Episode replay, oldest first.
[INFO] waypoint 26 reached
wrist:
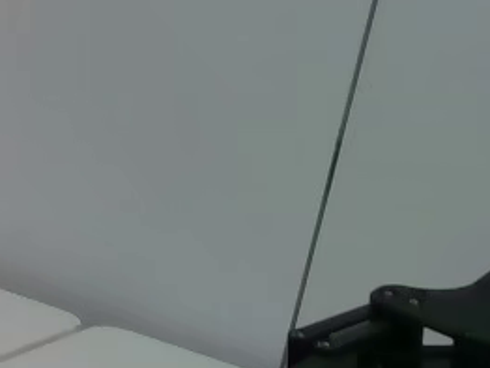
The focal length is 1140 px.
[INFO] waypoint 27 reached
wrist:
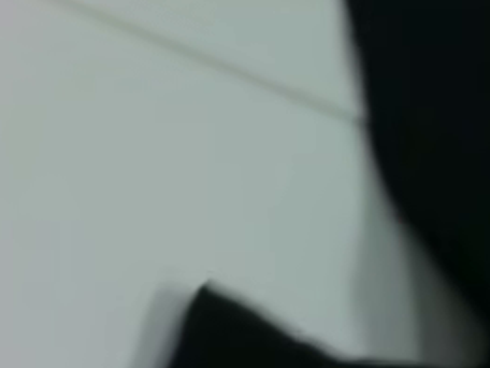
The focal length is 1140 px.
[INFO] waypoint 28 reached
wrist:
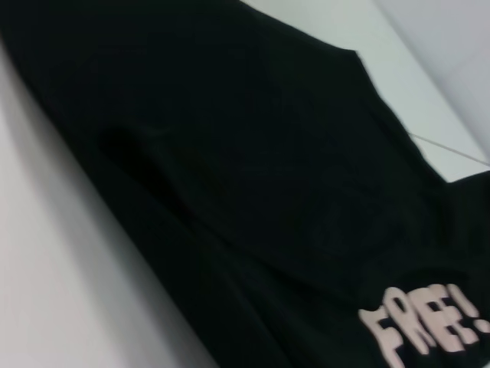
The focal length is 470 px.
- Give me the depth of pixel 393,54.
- 83.9 cm.
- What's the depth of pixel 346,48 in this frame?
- 66.9 cm.
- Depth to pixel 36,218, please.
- 20.8 cm.
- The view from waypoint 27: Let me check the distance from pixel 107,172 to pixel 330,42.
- 14.3 cm.
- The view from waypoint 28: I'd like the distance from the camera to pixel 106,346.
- 19.7 cm.
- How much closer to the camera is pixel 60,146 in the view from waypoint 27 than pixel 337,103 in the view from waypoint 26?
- 55.3 cm.
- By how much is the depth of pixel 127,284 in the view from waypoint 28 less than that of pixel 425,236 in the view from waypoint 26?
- 63.1 cm.
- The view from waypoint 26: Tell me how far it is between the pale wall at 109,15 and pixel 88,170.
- 12.6 cm.
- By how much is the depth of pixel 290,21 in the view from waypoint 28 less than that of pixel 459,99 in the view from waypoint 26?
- 25.5 cm.
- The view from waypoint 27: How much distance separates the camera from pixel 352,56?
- 42.8 cm.
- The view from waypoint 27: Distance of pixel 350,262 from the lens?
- 33.7 cm.
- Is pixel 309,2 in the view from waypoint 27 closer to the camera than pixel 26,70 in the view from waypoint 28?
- No.
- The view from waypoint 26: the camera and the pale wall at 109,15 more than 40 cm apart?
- Yes.
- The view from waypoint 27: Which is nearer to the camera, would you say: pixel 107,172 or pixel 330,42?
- Pixel 107,172.
